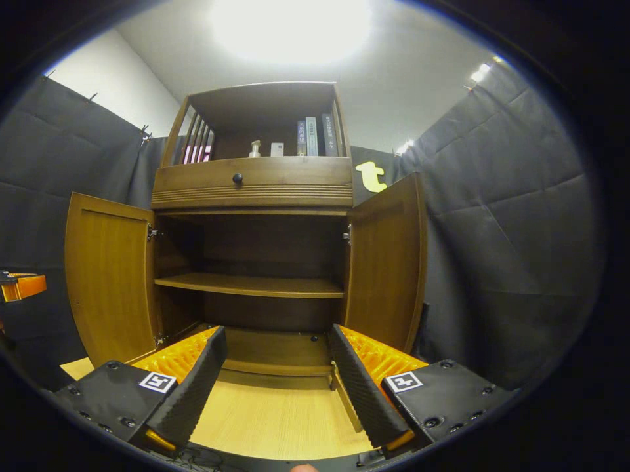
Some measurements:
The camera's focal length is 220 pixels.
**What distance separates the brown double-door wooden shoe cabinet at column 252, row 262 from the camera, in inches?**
33.1 inches

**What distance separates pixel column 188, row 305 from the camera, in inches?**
26.5 inches

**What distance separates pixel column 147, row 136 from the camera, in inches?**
36.2 inches

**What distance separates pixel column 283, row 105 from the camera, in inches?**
27.9 inches

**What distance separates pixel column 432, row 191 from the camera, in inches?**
42.5 inches

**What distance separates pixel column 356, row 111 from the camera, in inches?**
60.7 inches

